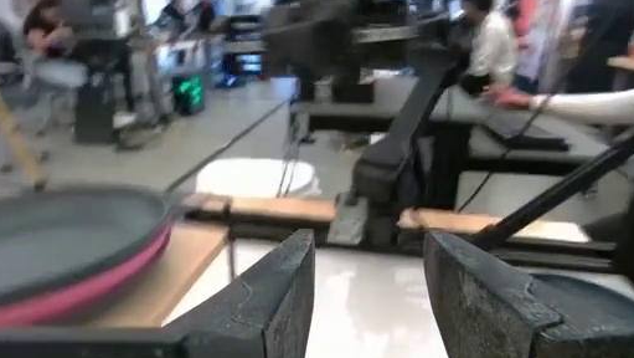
Please verify whether the lens is less than 830 centimetres from point (106, 149).
Yes
What's the camera's distance to point (505, 284)?
7 centimetres
Say the depth of point (462, 71).
66 centimetres
Give me the range from the camera to point (143, 59).
435 centimetres
Judging from the image, how far is point (67, 39) from point (613, 265)?
448 centimetres
What's the straight distance from point (505, 284) over to point (462, 71)?
66 centimetres
